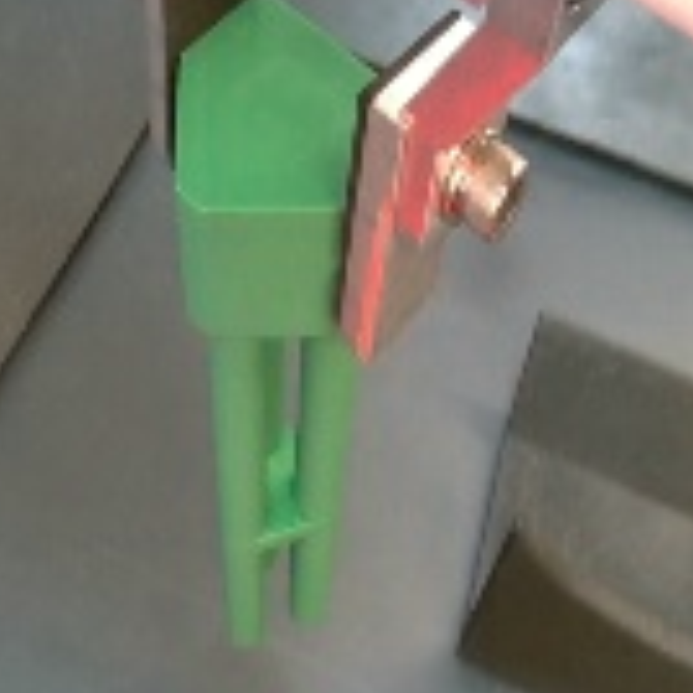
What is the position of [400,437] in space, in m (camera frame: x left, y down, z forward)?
(-0.022, 0.029, 0.352)

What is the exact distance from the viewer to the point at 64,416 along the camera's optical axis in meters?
0.34

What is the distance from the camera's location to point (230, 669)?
295 millimetres

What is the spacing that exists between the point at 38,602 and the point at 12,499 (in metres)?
0.04

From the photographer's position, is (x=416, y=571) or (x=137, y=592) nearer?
(x=137, y=592)

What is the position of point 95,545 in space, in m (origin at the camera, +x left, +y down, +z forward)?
(0.099, 0.059, 0.310)

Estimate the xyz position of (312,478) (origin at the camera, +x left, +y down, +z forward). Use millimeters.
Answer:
(9, 26, 214)

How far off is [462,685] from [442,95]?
0.22m

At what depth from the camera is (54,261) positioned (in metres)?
0.36

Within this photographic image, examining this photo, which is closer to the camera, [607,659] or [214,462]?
[607,659]

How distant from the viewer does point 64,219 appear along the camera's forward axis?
0.37 meters

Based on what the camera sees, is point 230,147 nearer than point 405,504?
Yes

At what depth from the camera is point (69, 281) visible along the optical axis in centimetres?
36.9

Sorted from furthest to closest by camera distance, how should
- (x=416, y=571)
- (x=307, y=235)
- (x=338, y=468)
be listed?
(x=416, y=571)
(x=338, y=468)
(x=307, y=235)

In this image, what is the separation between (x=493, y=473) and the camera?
0.35m

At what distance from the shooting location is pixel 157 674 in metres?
0.29

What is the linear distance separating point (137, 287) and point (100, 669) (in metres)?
0.14

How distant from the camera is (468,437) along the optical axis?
1.171ft

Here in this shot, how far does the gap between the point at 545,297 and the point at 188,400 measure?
6.81 inches

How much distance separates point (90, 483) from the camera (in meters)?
0.32

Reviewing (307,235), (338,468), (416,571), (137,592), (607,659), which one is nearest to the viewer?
(307,235)

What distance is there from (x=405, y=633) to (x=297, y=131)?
19.9cm

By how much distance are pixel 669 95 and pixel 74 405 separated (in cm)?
31.3
